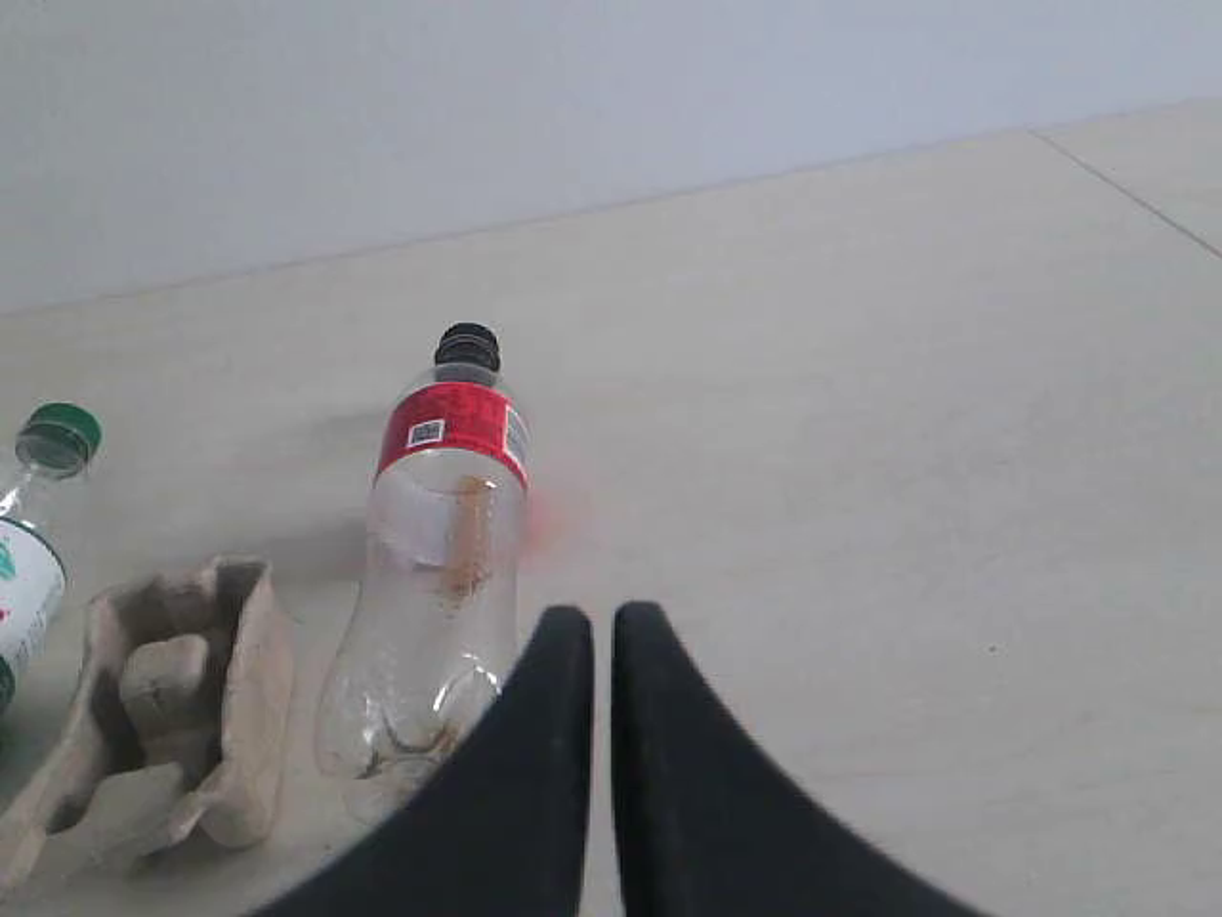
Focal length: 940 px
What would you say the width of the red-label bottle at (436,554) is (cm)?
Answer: 6 cm.
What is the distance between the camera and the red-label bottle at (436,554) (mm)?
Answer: 365 mm.
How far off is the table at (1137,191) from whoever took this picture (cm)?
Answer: 57 cm.
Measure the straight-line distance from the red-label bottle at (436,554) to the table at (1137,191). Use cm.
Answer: 47 cm.
